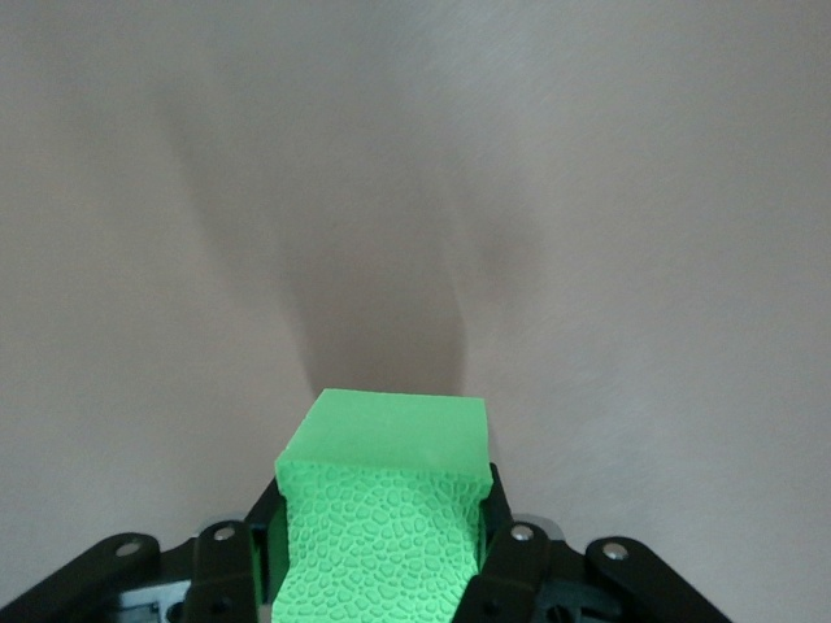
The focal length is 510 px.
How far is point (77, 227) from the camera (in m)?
0.242
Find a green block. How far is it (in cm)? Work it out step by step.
Pixel: (384, 480)
Opposite edges: (287, 505), (478, 510)
Size in the image = sqrt((478 - 287)^2 + (510 - 505)^2) = 191 px
True size ≈ 5.0 cm
Distance = focal length * true size / size in the image = 510 * 5.0 / 191 = 13.4 cm
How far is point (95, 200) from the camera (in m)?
0.238
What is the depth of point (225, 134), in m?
0.222
